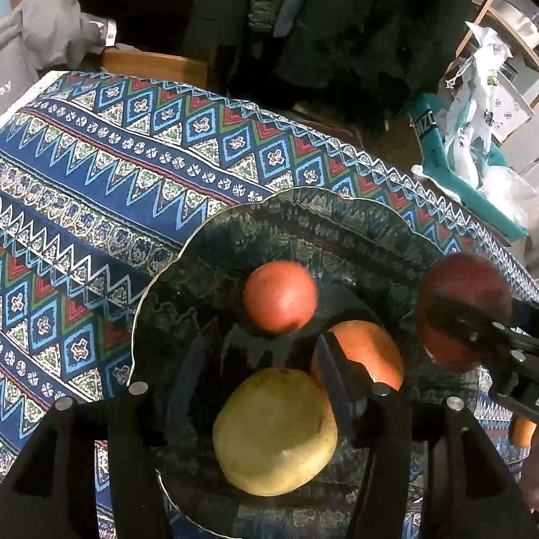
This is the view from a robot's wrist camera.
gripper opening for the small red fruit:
4.4cm
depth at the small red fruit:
14.4cm
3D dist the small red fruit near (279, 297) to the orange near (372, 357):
6.3cm
